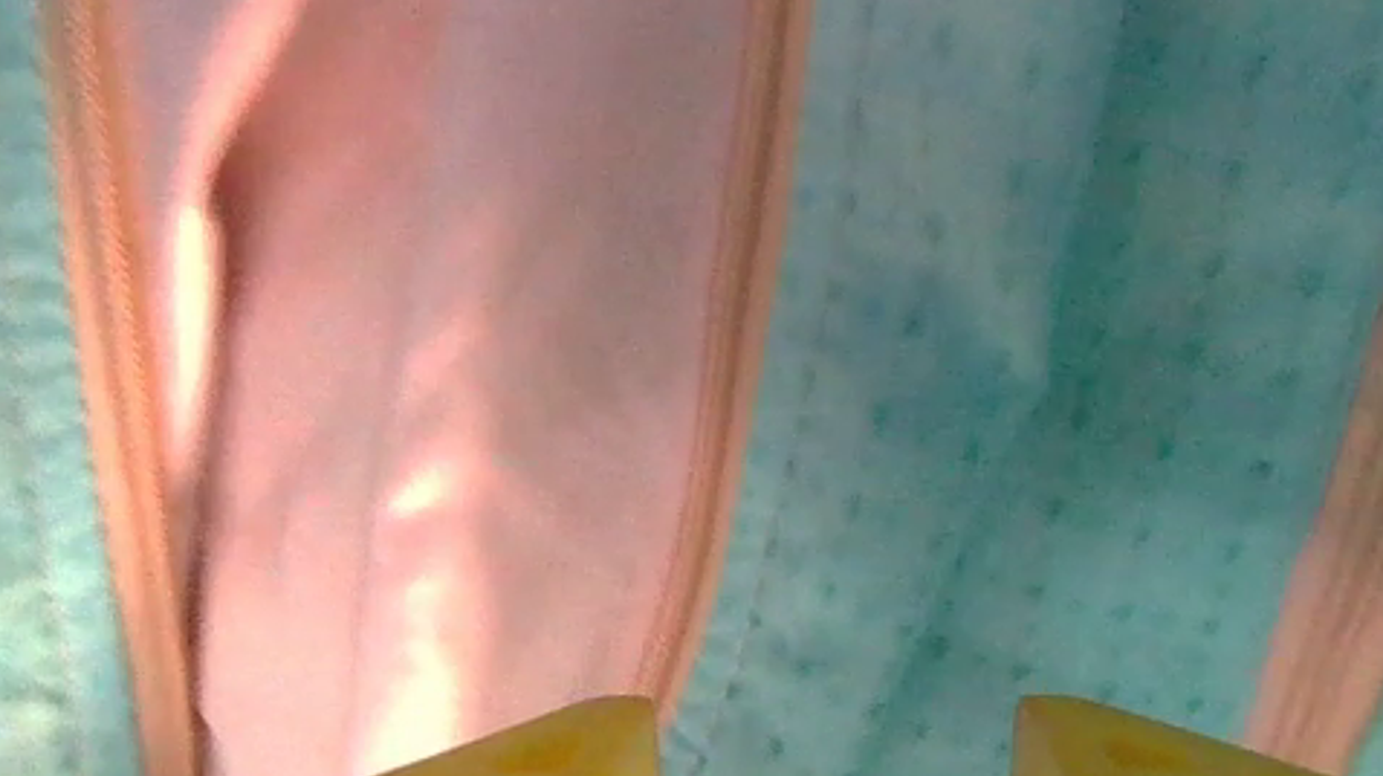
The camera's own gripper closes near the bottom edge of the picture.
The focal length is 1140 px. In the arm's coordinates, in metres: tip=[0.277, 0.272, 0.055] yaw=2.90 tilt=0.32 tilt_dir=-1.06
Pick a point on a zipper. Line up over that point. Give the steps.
Zipper: at (762, 209)
Where the gripper would land: (888, 617)
Offset right in the image ≈ -0.012 m
Offset up in the image ≈ 0.041 m
Image right, in the arm's axes = (cos(yaw), sin(yaw)) = (cos(2.90), sin(2.90)) = (-0.971, 0.239)
Image up, in the arm's axes = (-sin(yaw), cos(yaw)) = (-0.239, -0.971)
Move = offset right × image right + offset up × image up = -0.012 × (-0.971, 0.239) + 0.041 × (-0.239, -0.971) = (0.002, -0.043) m
New position = tip + move = (0.277, 0.272) + (0.002, -0.043) = (0.279, 0.229) m
Length of the move = √(0.002² + (-0.043)²) = 0.043 m
Lined up before the move (within 0.02 m)? 0.043 ≥ 0.02, so no
